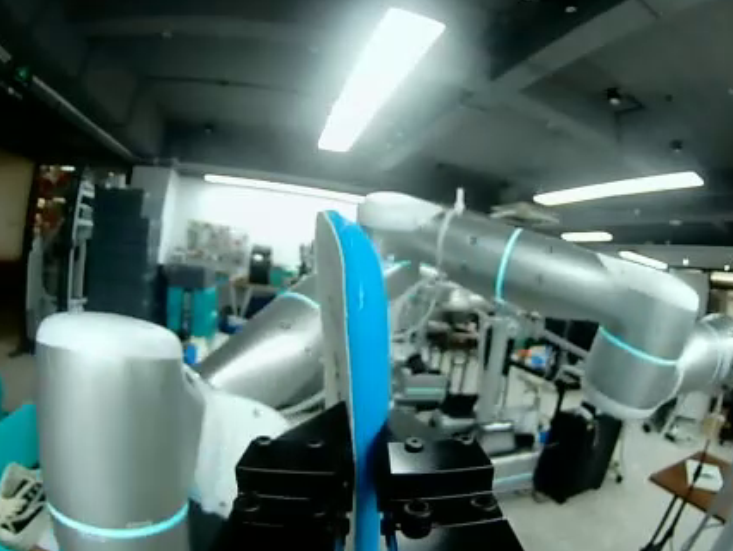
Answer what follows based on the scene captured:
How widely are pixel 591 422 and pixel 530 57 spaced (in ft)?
7.330

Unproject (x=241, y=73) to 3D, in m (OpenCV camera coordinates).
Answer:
(-1.204, -1.965, 2.992)

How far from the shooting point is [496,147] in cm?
376.3

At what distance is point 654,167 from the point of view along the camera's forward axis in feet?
9.377

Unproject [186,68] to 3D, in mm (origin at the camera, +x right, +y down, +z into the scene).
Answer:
(-1793, -2080, 2886)

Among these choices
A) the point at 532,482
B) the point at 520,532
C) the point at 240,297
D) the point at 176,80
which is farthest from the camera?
the point at 240,297

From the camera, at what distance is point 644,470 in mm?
1881

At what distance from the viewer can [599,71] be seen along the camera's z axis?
6.864ft

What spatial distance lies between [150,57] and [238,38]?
1083mm

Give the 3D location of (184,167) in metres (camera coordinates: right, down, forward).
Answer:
(-2.535, -1.508, 4.487)

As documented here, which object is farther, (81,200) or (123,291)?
(81,200)

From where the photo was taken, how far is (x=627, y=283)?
347 millimetres

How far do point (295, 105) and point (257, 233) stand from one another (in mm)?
1897

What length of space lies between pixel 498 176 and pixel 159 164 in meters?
4.766

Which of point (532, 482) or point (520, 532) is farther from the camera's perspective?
point (532, 482)

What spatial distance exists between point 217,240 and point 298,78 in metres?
2.554

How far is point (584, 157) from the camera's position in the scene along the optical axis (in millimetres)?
3405

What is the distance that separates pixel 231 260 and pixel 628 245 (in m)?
6.103

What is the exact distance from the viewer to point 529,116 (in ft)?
9.561

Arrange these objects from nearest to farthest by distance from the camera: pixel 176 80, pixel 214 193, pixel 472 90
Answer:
pixel 472 90, pixel 176 80, pixel 214 193

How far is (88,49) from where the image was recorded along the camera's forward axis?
221.5 centimetres

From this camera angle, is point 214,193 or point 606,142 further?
point 214,193

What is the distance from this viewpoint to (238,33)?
2239mm
